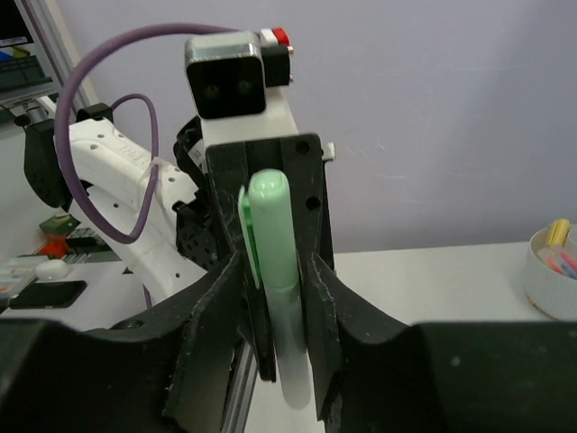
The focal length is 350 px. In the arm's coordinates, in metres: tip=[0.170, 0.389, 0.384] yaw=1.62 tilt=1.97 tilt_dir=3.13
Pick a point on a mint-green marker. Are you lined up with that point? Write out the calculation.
Mint-green marker: pixel (265, 212)
Going straight down, the gripper lands: below the image
Gap right in the image: about 0.003 m
Gap up in the image: about -0.019 m (as if seen from straight overhead; perspective puts the point's pixel above the landing spot)
Image right, in the arm's axes = (cos(yaw), sin(yaw)) = (cos(1.62), sin(1.62)) = (-0.049, 0.999)
Image up, in the arm's axes = (-sin(yaw), cos(yaw)) = (-0.999, -0.049)
Move = gap right * image right + gap up * image up = 0.003 * (-0.049, 0.999) + (-0.019) * (-0.999, -0.049) = (0.019, 0.004) m
Goal = tip + move = (0.170, 0.389) + (0.019, 0.004) = (0.189, 0.393) m
Distance to move = sqrt(0.019^2 + 0.004^2) = 0.019 m
Lined up (within 0.02 m)? 0.019 < 0.02, so yes
